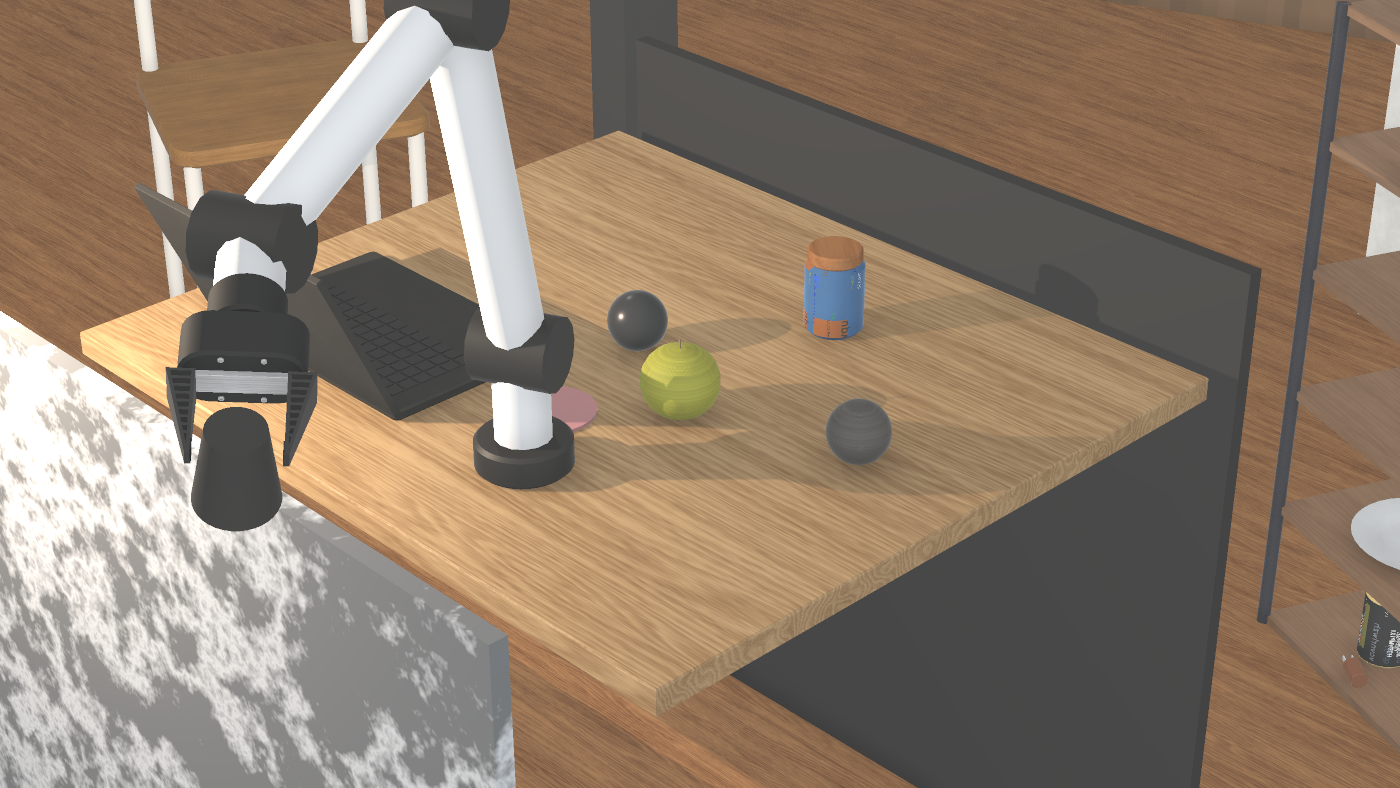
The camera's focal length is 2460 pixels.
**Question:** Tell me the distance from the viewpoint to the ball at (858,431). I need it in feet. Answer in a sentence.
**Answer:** Measured from the camera, the ball at (858,431) is 8.0 feet away.

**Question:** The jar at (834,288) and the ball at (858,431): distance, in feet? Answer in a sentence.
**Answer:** The distance of the jar at (834,288) from the ball at (858,431) is about 0.9 feet.

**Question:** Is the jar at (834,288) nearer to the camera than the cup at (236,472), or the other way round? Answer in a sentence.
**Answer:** When the cup at (236,472) and the jar at (834,288) are compared by distance to the camera, the closer is the cup.

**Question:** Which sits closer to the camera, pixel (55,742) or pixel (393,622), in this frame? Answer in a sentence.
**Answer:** Out of pixel (55,742) and pixel (393,622), closest to the camera is pixel (393,622).

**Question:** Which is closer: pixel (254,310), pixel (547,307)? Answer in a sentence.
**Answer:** Of pixel (254,310) and pixel (547,307), the camera is closer to pixel (254,310).

